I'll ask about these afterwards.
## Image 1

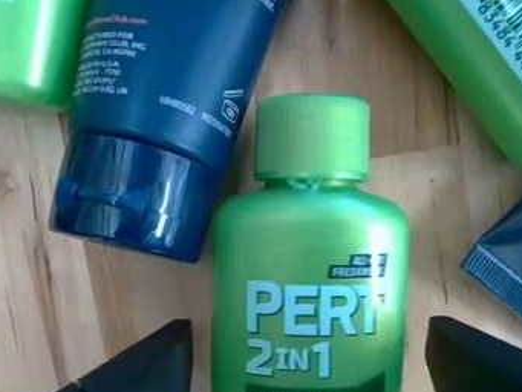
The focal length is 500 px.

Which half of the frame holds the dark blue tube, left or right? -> left
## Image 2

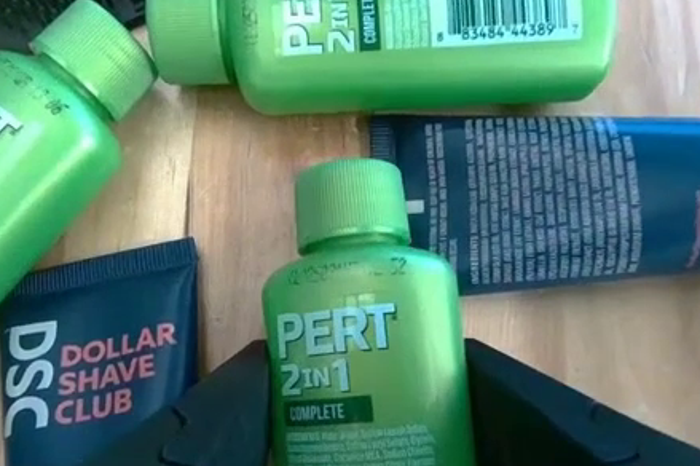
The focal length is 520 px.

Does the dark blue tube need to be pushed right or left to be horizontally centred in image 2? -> left
